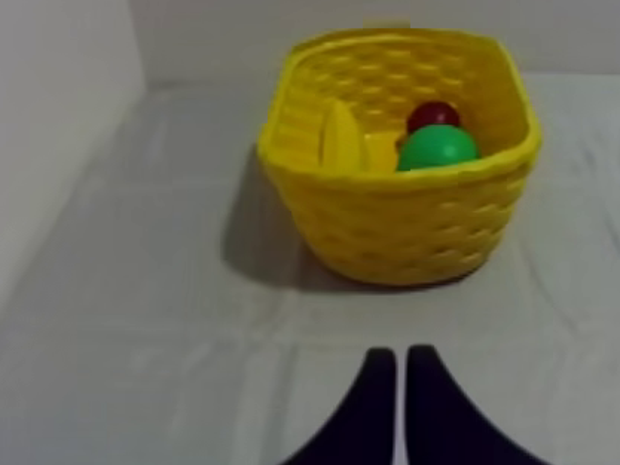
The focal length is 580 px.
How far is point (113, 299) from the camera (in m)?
0.407
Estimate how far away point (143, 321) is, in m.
0.390
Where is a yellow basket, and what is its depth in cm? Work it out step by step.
Location: (402, 229)
Endpoints: (260, 156), (535, 156)
Span in pixels = 535 - 260 = 275 px
Physical span ≈ 17.1 cm
Depth = focal length × physical span / span in pixels = 580 × 17.1 / 275 = 36.1 cm
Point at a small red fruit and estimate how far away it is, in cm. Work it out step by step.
Location: (436, 109)
Endpoints: (408, 119), (457, 112)
Span in pixels = √((457 - 408)² + (119 - 112)²) = 49 px
Physical span ≈ 4.5 cm
Depth = focal length × physical span / span in pixels = 580 × 4.5 / 49 = 53.3 cm
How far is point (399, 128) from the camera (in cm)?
54.5
